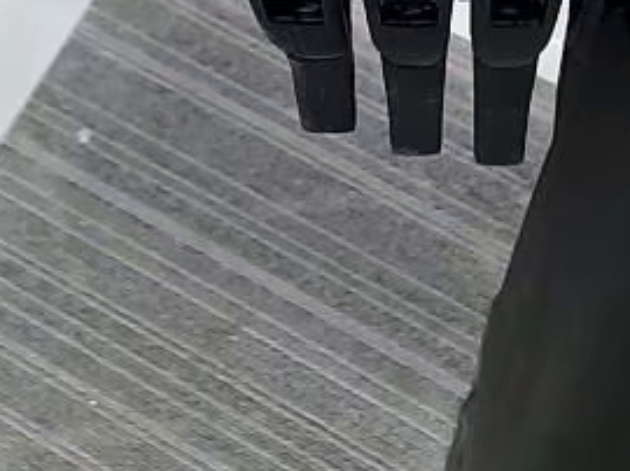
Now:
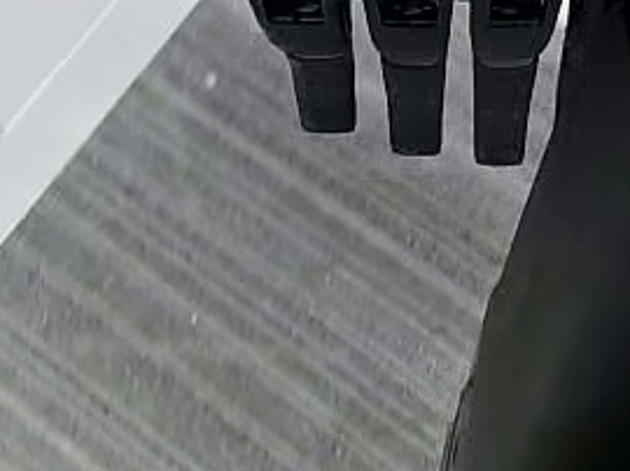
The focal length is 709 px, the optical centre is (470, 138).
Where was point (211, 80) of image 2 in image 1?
[84, 136]
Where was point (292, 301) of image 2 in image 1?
[200, 369]
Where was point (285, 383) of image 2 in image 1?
[201, 459]
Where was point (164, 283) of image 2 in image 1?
[55, 366]
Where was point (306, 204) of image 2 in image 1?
[204, 261]
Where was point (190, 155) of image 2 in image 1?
[69, 222]
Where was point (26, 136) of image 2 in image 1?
out of view
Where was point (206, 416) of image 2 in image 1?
out of view
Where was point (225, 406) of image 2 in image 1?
out of view
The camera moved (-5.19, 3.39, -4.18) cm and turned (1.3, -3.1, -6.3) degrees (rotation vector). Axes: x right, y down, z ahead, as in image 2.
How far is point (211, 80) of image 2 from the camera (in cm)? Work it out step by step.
Same point in image 1: (84, 136)
Lens distortion: small
With the camera's turn undone = (84, 136) rotated by (-1.3, 3.1, 6.3) degrees = (134, 113)
Parallax in x = 134 - 211 = -77 px
Pixels from centre = 134 - 470 = -336 px
Depth = (focal length × move right - pixels from centre × move ahead) / parallax = (709 × (-5.19) - (-336) × (-4.18)) / (-77) = (-3679.71 - 1404.48) / (-77) = -5084.19 / (-77) = 66.0 cm
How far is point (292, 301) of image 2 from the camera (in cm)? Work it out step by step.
Same point in image 1: (200, 369)
Lens distortion: small
With the camera's turn undone = (200, 369) rotated by (-1.3, 3.1, 6.3) degrees = (217, 353)
Parallax in x = 217 - 292 = -75 px
Pixels from centre = 217 - 470 = -253 px
Depth = (focal length × move right - pixels from centre × move ahead) / parallax = (709 × (-5.19) - (-253) × (-4.18)) / (-75) = (-3679.71 - 1057.54) / (-75) = -4737.25 / (-75) = 63.2 cm
